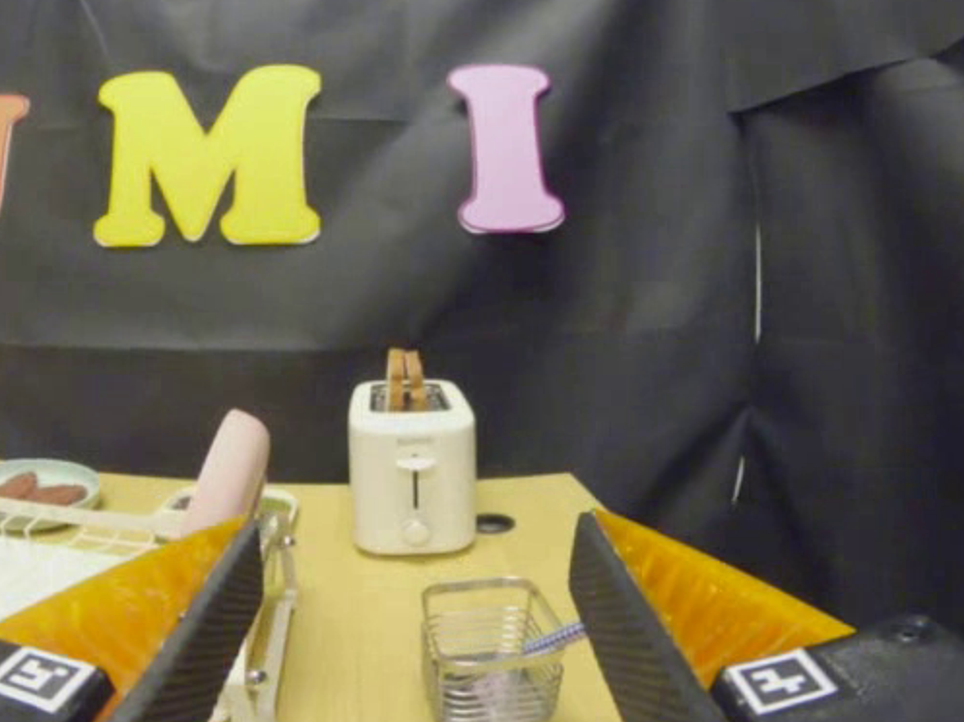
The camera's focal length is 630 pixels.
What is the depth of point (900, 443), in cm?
61.7
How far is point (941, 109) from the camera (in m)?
0.540
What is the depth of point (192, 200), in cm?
83.3
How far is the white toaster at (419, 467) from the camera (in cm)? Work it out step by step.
Real size ≈ 11.5 cm
Edges: (350, 467), (474, 467)
Size in pixels = 474 - 350 = 124 px
Distance = focal length · real size / size in pixels = 630 · 11.5 / 124 = 58.4 cm
